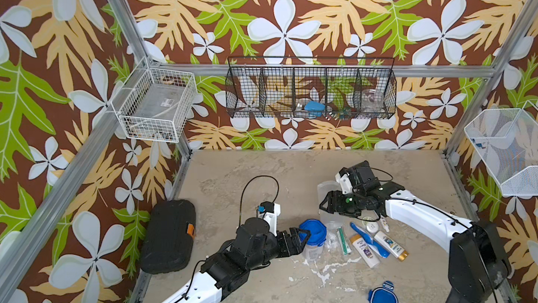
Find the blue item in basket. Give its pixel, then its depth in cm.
(314, 108), 96.1 cm
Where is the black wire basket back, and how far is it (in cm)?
(294, 87), 98.8 cm
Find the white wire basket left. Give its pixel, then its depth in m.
(156, 104), 0.868 m
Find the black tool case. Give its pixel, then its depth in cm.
(168, 236), 90.2 cm
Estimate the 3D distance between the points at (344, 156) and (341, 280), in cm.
55.3
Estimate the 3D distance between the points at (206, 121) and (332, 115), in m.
0.54
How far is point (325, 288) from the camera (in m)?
0.86
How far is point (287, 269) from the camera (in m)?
0.90
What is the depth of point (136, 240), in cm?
90.6
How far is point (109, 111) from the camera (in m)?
0.75
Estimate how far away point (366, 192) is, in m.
0.71
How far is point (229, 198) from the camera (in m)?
1.08
